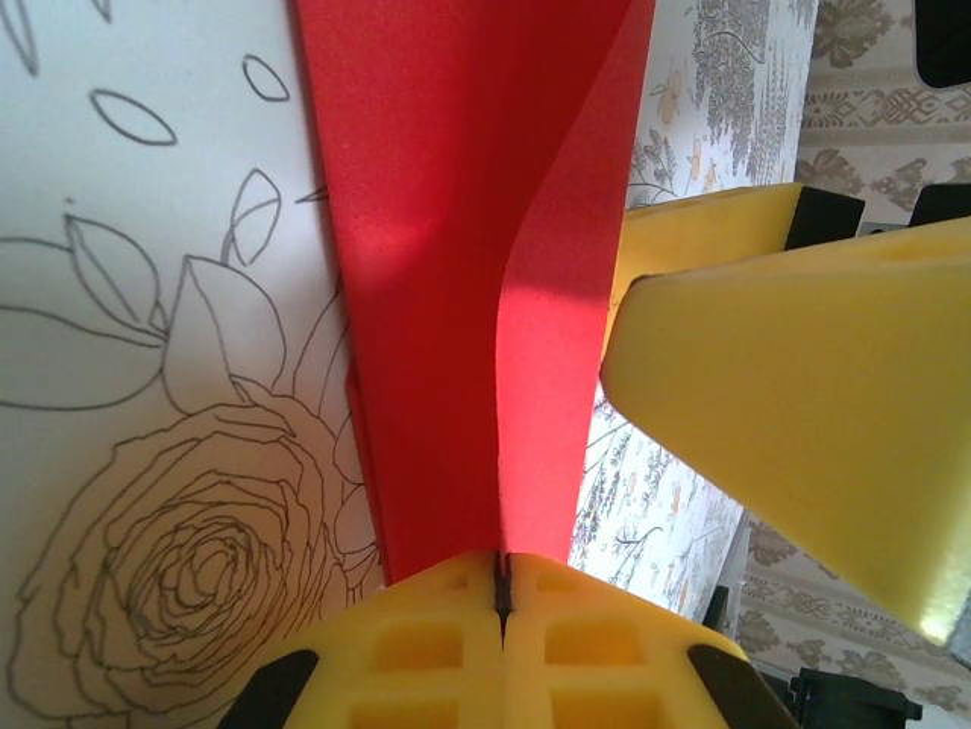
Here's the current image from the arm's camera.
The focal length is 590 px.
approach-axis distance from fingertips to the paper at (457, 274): 1.7 cm
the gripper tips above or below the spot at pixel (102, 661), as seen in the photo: above
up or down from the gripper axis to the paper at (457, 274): up
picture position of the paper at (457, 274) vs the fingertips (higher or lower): higher
